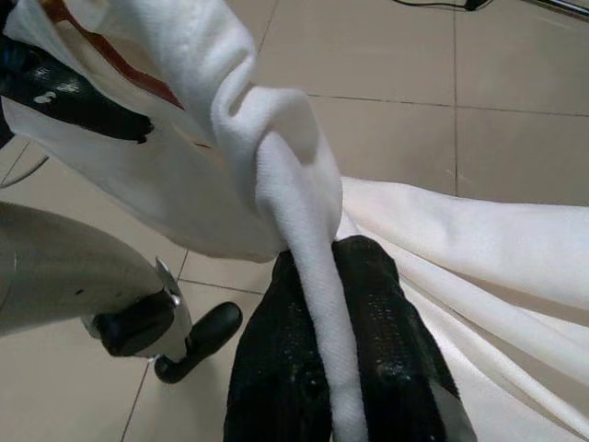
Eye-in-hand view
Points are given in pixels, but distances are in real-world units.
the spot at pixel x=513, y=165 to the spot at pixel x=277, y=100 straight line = 36.4 inches
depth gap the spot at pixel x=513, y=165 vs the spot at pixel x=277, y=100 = 30.3 inches
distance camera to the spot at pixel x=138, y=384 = 27.6 inches
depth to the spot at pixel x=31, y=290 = 10.3 inches
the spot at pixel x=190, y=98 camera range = 2.9 inches
